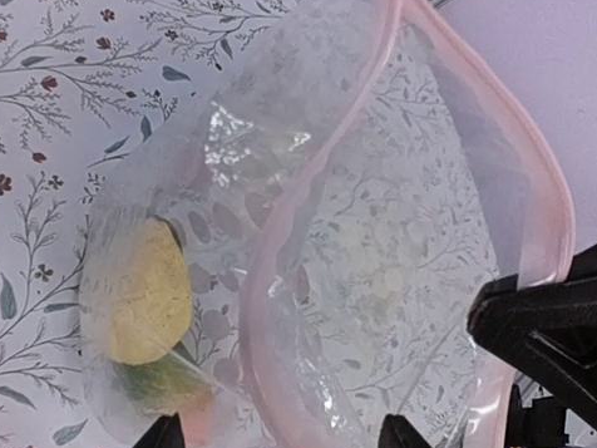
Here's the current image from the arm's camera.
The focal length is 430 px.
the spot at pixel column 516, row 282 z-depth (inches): 4.2
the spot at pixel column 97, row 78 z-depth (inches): 14.0
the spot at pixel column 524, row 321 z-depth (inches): 4.1
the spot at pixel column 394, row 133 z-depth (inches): 24.2
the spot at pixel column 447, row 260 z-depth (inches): 23.9
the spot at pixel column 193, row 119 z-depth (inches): 15.6
